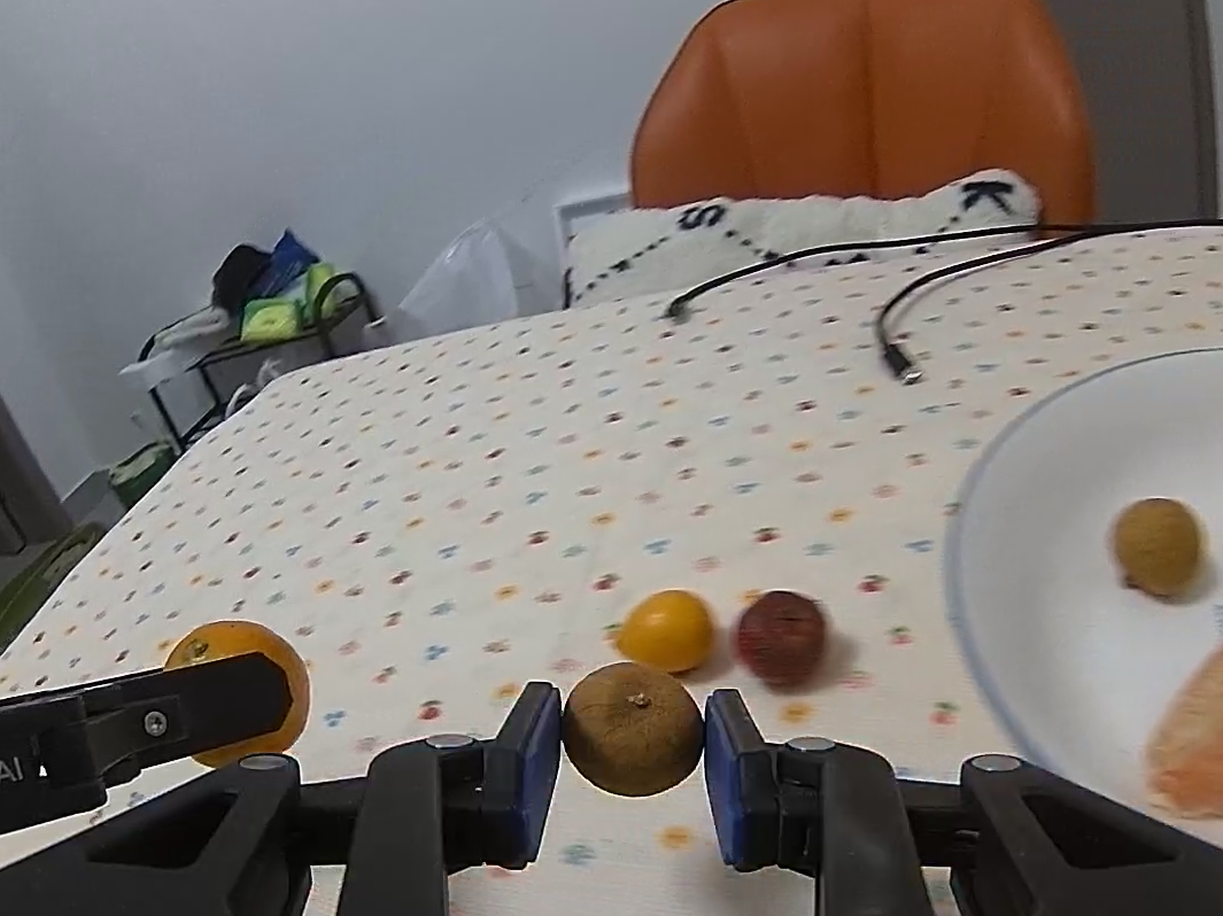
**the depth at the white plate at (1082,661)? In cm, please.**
19.8 cm

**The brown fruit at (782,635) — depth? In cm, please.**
22.4 cm

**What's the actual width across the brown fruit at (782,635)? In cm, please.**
2.5 cm

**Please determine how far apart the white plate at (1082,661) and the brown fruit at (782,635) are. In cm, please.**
8.1 cm

